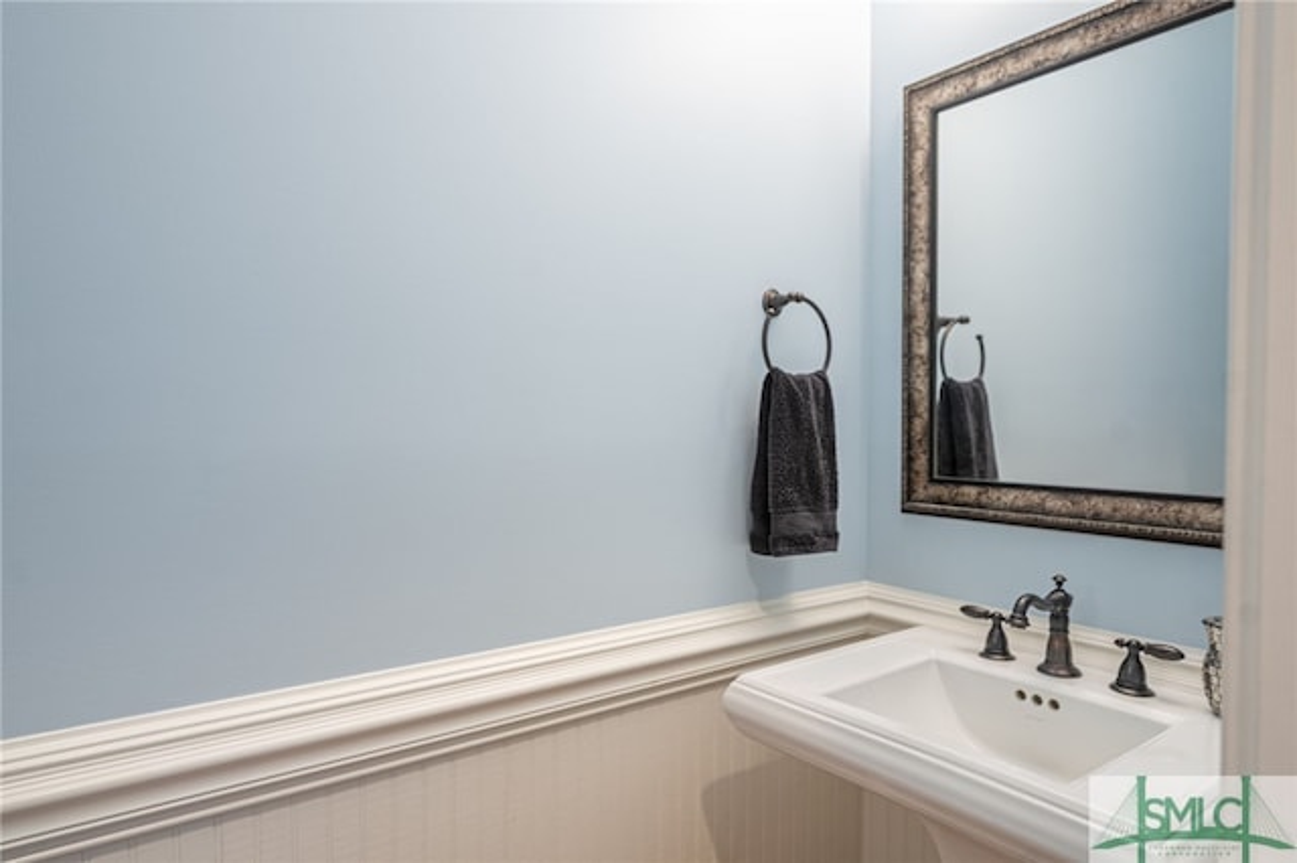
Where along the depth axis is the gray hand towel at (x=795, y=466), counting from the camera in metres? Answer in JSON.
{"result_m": 1.62}
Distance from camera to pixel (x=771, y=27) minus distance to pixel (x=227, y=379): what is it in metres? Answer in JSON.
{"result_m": 0.51}
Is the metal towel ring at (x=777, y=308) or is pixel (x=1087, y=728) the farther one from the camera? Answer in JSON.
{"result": "metal towel ring at (x=777, y=308)"}
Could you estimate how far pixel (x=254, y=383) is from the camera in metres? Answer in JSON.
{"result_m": 1.20}
